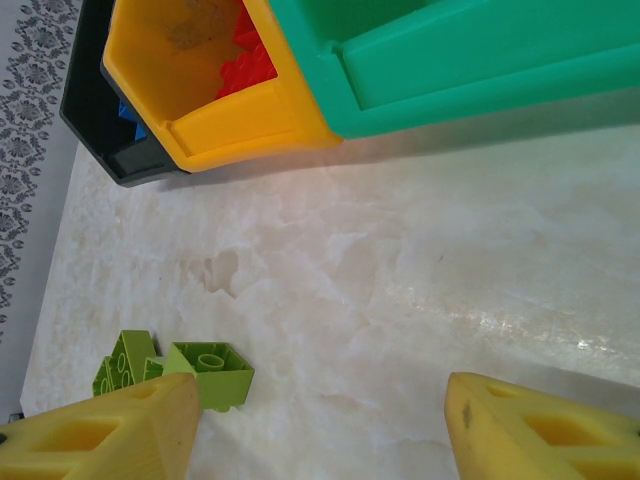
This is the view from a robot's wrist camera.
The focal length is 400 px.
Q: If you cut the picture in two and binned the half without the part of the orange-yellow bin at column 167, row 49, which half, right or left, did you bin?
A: Right.
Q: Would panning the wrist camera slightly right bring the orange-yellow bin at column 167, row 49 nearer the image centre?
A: No.
